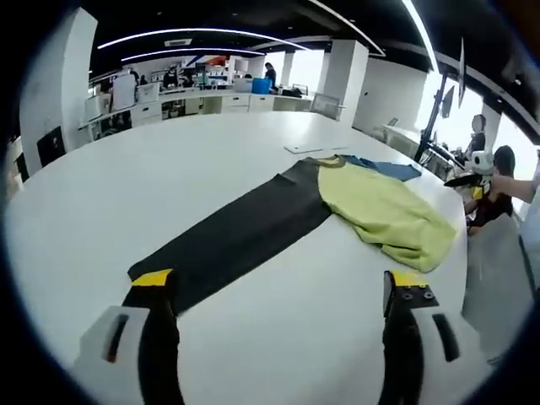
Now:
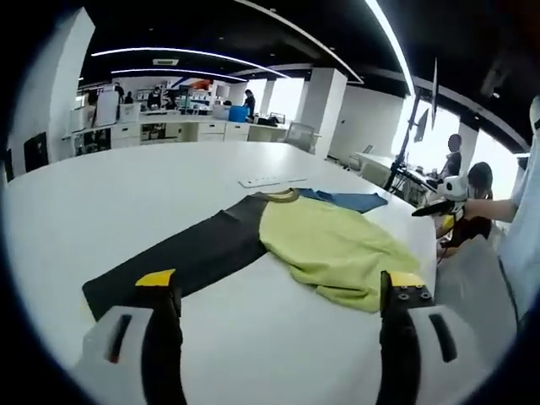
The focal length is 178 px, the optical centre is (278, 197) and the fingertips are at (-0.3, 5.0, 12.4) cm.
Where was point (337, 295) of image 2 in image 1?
[400, 254]
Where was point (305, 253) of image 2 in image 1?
[366, 215]
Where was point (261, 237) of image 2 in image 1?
[325, 199]
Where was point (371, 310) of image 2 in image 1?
[425, 269]
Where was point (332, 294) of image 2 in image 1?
[396, 252]
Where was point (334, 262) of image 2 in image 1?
[393, 224]
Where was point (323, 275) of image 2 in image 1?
[386, 235]
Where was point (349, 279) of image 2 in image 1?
[408, 240]
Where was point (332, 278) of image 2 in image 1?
[394, 238]
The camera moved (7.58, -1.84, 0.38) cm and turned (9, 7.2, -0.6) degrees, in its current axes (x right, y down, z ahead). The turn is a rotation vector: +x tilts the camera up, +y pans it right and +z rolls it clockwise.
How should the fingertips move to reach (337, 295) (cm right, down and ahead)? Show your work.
Same point in image 1: (400, 254)
Lens distortion: too large to triangulate
Estimated depth ≈ 23.2 cm
Right of the camera ≈ 9.0 cm
Down from the camera ≈ 15.0 cm
Offset = (right, down, depth) − fingertips = (9.0, 15.0, 23.2) − (-0.3, 5.0, 12.4) = (9.3, 10.0, 10.8) cm
Between the fingers? no
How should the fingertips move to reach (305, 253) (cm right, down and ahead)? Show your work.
Same point in image 1: (366, 215)
Lens distortion: too large to triangulate
Estimated depth ≈ 31.0 cm
Right of the camera ≈ 4.8 cm
Down from the camera ≈ 10.1 cm
Offset = (right, down, depth) − fingertips = (4.8, 10.1, 31.0) − (-0.3, 5.0, 12.4) = (5.1, 5.1, 18.6) cm
Between the fingers? no
